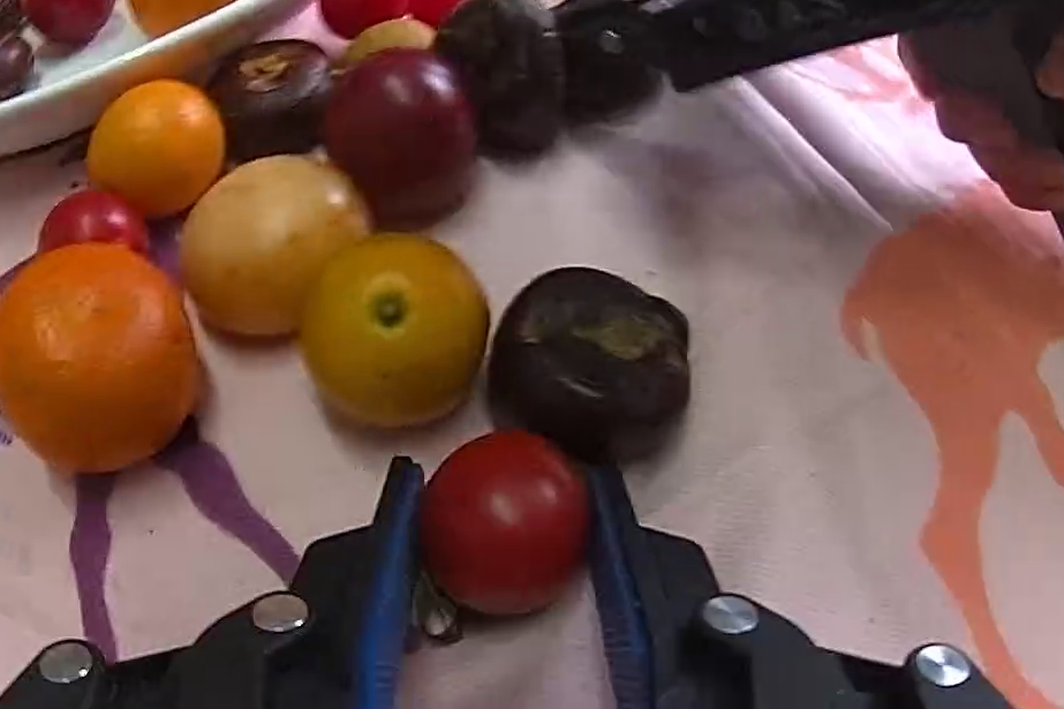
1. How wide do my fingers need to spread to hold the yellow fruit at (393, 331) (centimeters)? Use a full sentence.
The span of the yellow fruit at (393, 331) from edge to edge is 3.3 cm.
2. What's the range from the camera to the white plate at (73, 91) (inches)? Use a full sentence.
The white plate at (73, 91) lies at roughly 6.1 in from the camera.
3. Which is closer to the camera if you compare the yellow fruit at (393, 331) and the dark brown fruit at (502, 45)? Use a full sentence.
The nearer to the camera, of the yellow fruit at (393, 331) and the dark brown fruit at (502, 45), is the yellow fruit.
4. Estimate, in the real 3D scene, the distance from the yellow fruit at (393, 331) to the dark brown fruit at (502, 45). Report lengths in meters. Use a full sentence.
A string stretched from the yellow fruit at (393, 331) to the dark brown fruit at (502, 45) would measure 0.081 m.
